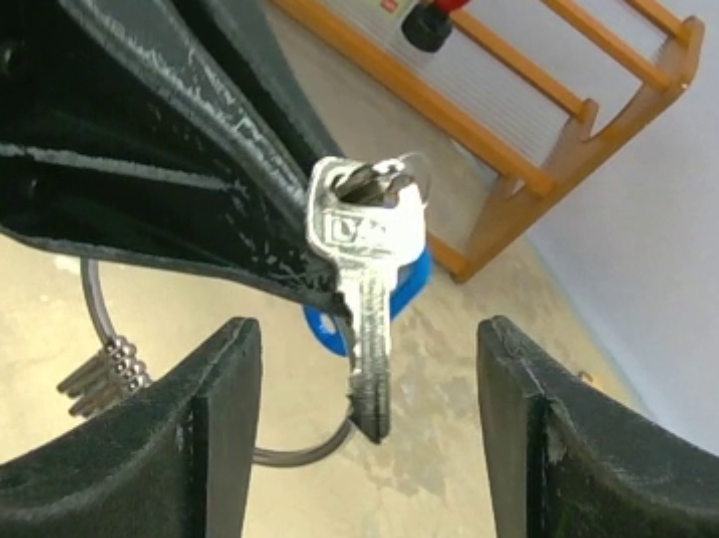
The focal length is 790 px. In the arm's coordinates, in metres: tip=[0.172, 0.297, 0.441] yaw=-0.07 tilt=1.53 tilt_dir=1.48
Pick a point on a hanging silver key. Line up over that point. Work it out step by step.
Hanging silver key: at (366, 257)
Spot straight below the gripper: (365, 334)
Gap right in the image ≈ -0.003 m
Gap up in the image ≈ 0.014 m
Image right, in the arm's axes = (cos(yaw), sin(yaw)) = (cos(-0.07), sin(-0.07)) = (0.998, -0.070)
Image up, in the arm's axes = (-sin(yaw), cos(yaw)) = (0.070, 0.998)
Move = gap right × image right + gap up × image up = -0.003 × (0.998, -0.070) + 0.014 × (0.070, 0.998) = (-0.002, 0.014) m
New position = tip + move = (0.172, 0.297) + (-0.002, 0.014) = (0.170, 0.311) m
Distance to move = √((-0.002)² + 0.014²) = 0.014 m
Lined up to begin with (within 0.02 m)? 0.014 < 0.02, so yes
